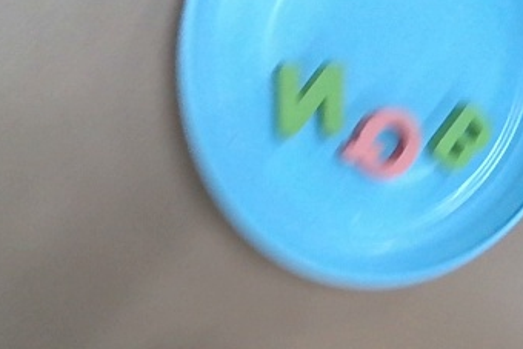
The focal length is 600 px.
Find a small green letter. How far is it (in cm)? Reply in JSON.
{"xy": [322, 94], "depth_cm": 25.8}
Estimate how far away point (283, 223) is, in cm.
25.9
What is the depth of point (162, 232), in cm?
25.9
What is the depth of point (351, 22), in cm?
26.3
